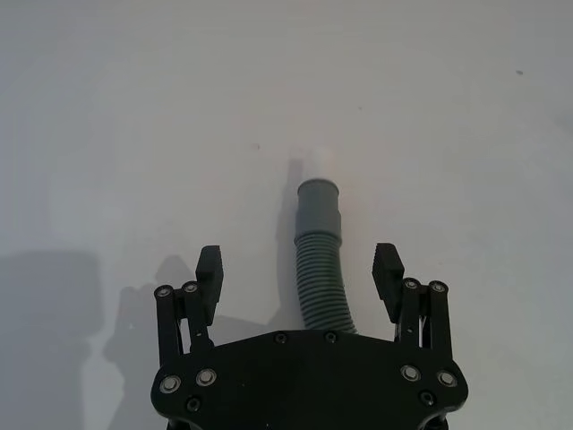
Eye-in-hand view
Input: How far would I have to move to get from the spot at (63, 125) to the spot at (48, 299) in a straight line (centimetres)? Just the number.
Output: 11.1
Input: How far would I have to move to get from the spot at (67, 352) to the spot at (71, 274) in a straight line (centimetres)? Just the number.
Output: 4.0
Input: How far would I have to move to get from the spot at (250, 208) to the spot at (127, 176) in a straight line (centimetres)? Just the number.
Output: 7.6
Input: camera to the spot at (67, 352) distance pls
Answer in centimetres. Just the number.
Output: 17.0
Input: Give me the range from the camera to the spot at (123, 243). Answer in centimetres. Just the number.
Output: 19.7
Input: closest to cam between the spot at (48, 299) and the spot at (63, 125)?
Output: spot at (48, 299)
